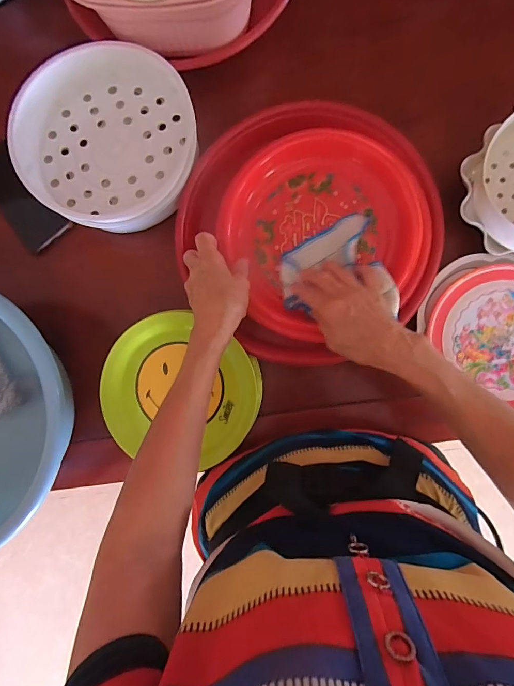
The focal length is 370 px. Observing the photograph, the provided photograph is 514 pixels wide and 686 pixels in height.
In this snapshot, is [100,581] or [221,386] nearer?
[100,581]

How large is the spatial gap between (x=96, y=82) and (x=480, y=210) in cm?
52.3

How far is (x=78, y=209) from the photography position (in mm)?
481

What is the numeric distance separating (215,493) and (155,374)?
0.17 m

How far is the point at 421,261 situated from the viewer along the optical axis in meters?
0.44

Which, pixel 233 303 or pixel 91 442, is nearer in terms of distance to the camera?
pixel 233 303

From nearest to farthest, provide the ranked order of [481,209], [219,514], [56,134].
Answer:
[219,514] < [481,209] < [56,134]

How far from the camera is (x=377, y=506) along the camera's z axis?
294mm

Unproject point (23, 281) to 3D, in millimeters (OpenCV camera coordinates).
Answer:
(-370, -96, 587)

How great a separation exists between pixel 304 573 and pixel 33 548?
177.6cm

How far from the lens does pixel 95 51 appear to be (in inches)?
19.30

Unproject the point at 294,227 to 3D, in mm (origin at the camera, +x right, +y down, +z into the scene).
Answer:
(48, -147, 473)

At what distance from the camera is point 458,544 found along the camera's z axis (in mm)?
281

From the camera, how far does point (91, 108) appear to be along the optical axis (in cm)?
51.0

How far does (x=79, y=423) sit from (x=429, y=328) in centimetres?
60.7

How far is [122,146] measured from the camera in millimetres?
498

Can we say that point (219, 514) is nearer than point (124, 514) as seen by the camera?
No

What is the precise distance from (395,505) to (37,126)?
0.60 m

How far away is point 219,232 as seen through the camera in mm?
463

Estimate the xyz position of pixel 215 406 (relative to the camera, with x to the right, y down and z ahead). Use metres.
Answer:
(-0.052, 0.080, 0.463)

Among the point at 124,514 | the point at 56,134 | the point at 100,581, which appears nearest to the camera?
the point at 100,581

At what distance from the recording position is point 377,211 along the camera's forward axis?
1.510 ft

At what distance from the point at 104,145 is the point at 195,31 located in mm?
177
